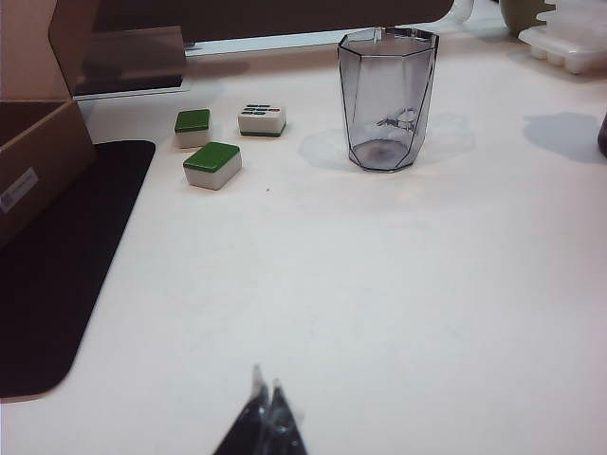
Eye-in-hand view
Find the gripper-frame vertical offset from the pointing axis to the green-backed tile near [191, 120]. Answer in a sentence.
The up/down offset of the green-backed tile near [191, 120] from the tool axis, in the tool frame, is 5.7 centimetres down.
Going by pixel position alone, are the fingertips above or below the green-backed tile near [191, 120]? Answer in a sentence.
In the image, the fingertips are below the green-backed tile near [191, 120].
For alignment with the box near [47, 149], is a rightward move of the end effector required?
no
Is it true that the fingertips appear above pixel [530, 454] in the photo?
Yes.
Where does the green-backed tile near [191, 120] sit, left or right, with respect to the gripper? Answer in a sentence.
The green-backed tile near [191, 120] lies to the gripper's left.
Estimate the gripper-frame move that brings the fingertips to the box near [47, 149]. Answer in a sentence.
The TCP reaches the box near [47, 149] after a tool-frame translation of 21.0 centimetres left, 5.0 centimetres down and 26.7 centimetres forward.
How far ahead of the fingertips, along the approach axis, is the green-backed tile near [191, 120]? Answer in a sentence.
The approach-axis offset between the TCP and the green-backed tile near [191, 120] is 36.6 centimetres.
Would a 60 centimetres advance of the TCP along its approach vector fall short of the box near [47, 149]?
no
